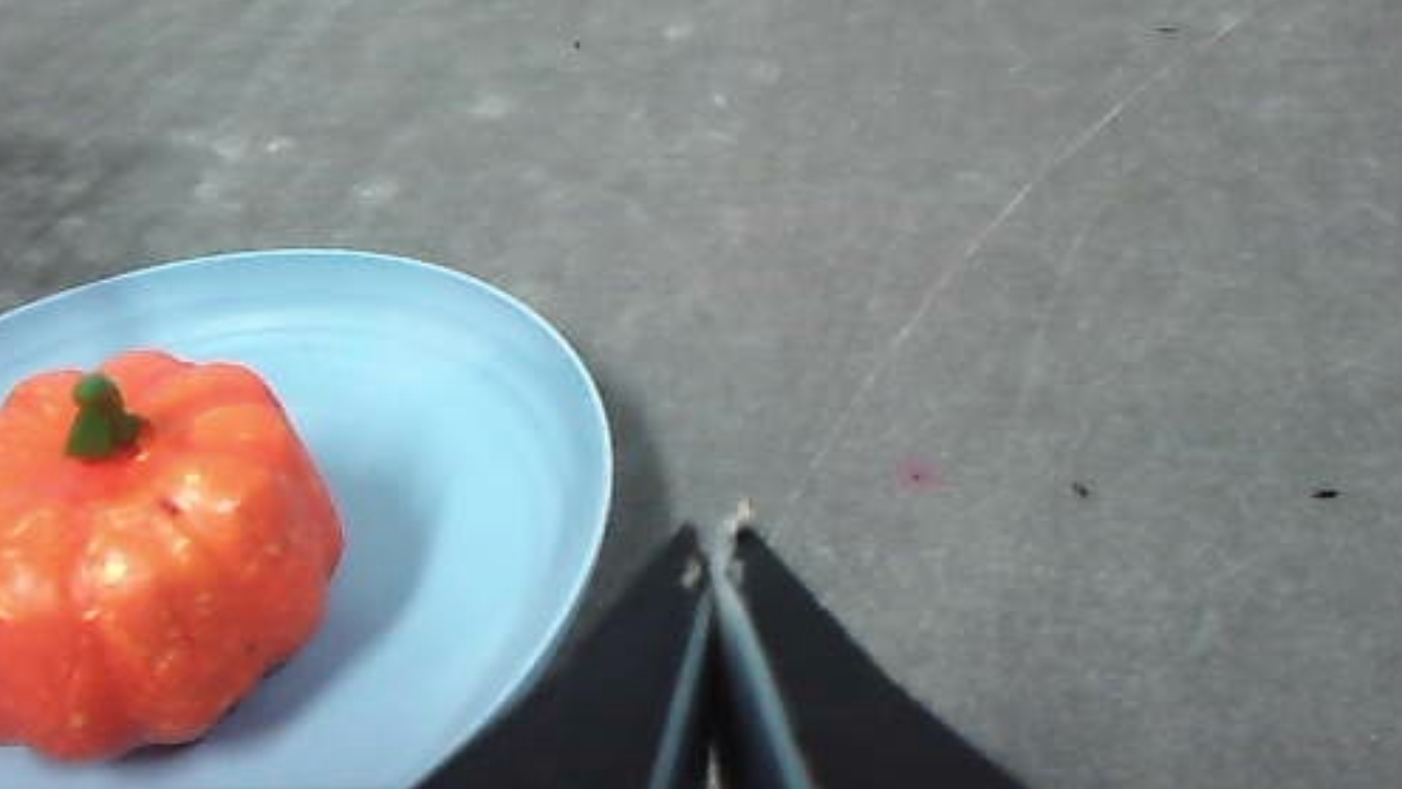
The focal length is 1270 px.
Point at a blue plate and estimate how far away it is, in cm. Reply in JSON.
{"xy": [450, 417], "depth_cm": 32.0}
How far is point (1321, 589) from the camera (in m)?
0.264
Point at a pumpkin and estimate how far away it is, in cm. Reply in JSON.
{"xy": [117, 541], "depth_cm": 22.4}
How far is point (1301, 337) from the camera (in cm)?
32.8
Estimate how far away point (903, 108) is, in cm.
44.1
